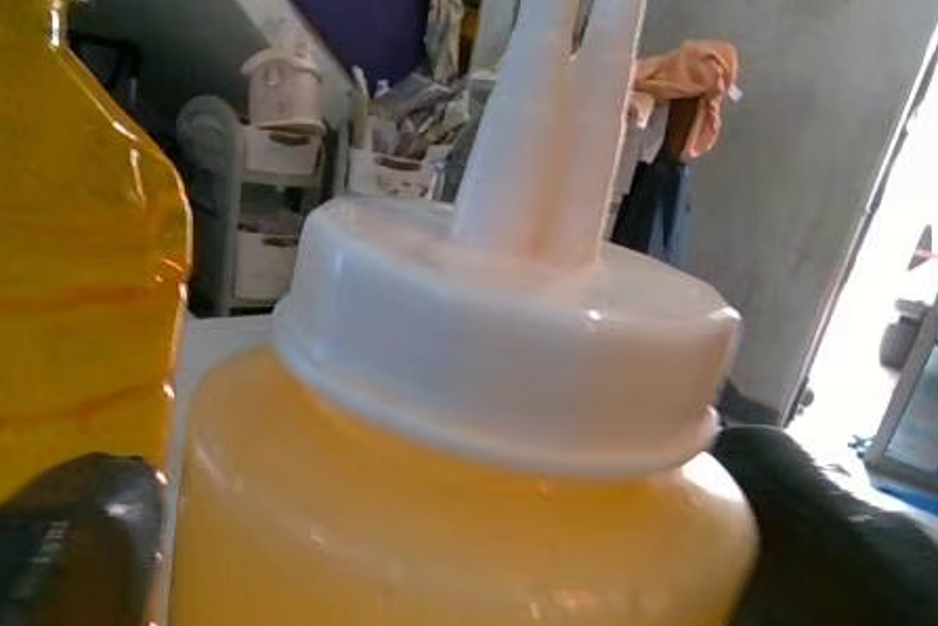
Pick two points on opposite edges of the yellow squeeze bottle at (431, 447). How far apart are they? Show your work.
Actual size ≈ 4.6 cm
Opposite edges: (187, 447), (704, 447)
Size in the image = 704 − 187 = 517 px
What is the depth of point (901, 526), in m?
0.073
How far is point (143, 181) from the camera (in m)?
0.123
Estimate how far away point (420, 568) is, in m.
0.065
